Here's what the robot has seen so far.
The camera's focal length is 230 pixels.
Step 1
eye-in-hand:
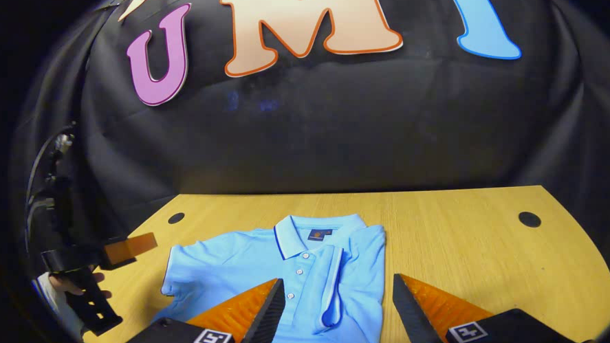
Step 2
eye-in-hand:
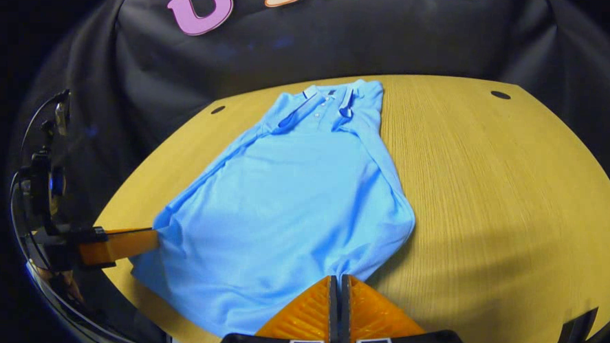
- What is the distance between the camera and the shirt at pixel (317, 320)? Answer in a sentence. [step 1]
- Measured from the camera, the shirt at pixel (317, 320) is 19.9 centimeters away.
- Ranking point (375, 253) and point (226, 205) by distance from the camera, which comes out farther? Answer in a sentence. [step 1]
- When point (375, 253) and point (226, 205) are compared by camera distance, the farther is point (226, 205).
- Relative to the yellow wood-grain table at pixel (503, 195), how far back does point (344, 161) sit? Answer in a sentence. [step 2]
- Relative to the yellow wood-grain table at pixel (503, 195), point (344, 161) is further back by 11.8 centimeters.
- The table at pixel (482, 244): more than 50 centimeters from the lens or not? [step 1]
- No
